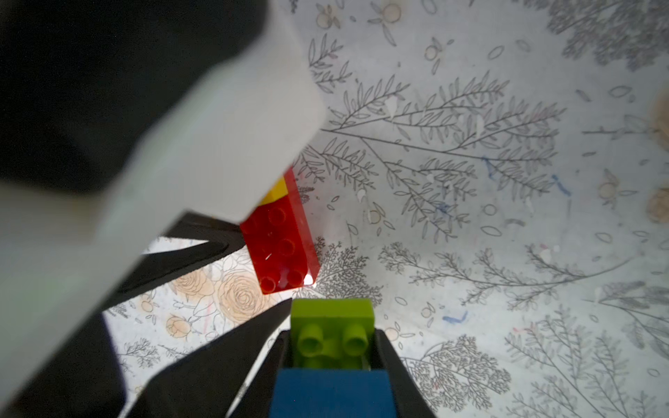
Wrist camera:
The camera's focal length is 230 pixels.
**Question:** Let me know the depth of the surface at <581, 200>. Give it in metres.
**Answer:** 0.121

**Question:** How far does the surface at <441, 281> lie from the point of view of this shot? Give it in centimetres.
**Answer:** 13.9

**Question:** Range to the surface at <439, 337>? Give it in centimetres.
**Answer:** 14.5

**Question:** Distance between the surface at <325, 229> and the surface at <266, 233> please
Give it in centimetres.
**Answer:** 3.8

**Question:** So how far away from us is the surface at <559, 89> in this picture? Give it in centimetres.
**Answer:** 11.3

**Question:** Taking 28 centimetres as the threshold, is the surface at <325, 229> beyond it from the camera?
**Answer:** no

